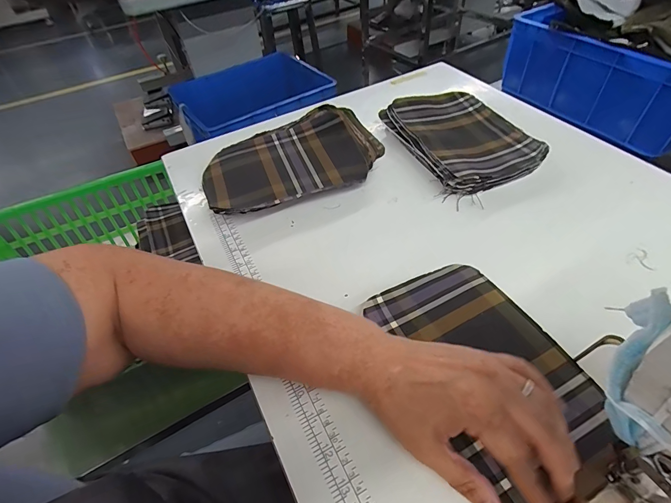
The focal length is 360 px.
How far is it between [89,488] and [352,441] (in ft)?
0.536

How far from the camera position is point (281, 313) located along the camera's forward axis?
26.7cm

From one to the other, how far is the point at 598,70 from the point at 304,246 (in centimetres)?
95.5

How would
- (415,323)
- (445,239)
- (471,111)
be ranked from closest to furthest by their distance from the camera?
1. (415,323)
2. (445,239)
3. (471,111)

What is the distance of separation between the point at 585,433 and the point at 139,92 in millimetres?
2497

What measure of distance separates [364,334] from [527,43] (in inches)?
43.71

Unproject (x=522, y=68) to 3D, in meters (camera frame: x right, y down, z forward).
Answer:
(0.551, -0.541, 1.058)

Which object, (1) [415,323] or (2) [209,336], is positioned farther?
(1) [415,323]

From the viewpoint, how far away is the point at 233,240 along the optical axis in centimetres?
41.5

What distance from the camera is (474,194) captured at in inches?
16.82

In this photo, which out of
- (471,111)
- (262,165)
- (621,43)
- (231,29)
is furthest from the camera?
(231,29)

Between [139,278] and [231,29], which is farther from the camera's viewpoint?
[231,29]

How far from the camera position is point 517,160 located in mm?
436

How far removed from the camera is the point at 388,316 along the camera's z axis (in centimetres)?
33.0

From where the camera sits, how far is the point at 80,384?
0.250 meters

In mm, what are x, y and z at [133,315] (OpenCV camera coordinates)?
(-141, 45, 250)

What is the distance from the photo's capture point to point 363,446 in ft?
0.869

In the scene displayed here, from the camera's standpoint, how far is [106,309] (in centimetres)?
25.1

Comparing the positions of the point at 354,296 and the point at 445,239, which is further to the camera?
the point at 445,239

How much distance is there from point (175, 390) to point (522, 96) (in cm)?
119.5

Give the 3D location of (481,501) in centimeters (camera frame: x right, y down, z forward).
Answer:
(9.2, 15.7, 22.5)

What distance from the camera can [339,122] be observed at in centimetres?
49.5

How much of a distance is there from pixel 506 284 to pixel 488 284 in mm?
18
